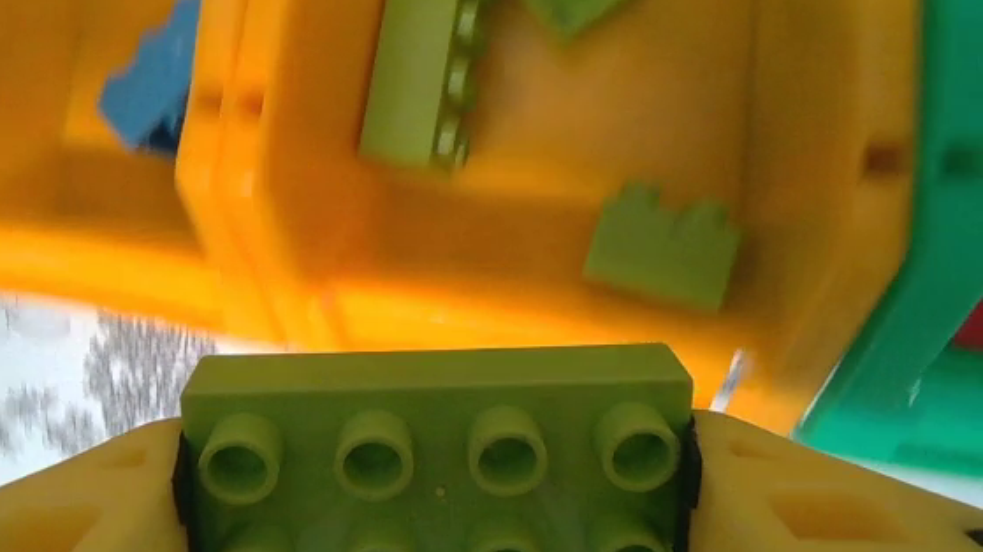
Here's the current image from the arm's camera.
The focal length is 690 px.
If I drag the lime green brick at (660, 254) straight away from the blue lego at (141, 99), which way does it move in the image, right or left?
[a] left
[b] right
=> b
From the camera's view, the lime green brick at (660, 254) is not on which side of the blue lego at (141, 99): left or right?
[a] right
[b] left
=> b
